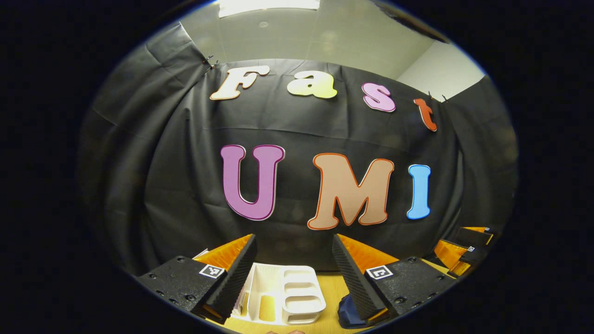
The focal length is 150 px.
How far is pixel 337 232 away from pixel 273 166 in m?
0.351

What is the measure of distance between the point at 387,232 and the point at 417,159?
372mm

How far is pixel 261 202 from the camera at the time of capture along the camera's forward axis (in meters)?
0.487

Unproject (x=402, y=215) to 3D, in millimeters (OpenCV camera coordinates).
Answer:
(414, 212, 456)

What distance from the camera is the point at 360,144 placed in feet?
1.647

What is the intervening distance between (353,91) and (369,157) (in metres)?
0.348

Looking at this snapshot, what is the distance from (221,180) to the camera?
0.503m

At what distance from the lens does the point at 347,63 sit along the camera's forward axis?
814mm

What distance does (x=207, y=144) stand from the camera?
0.516 metres

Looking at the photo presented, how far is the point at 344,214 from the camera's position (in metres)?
0.483

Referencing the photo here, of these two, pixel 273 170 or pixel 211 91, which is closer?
pixel 273 170

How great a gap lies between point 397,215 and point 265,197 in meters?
0.517

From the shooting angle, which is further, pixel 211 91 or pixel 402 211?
pixel 211 91

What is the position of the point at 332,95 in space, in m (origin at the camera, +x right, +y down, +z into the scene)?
(0.143, -0.345, 0.535)

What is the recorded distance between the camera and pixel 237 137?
51.7cm

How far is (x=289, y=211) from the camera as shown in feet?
1.597

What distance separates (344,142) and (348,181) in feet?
0.514

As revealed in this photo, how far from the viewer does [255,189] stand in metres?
0.494

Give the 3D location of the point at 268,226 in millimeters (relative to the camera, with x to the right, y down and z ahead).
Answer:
(-104, 232, 488)

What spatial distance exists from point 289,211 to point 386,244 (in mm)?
448
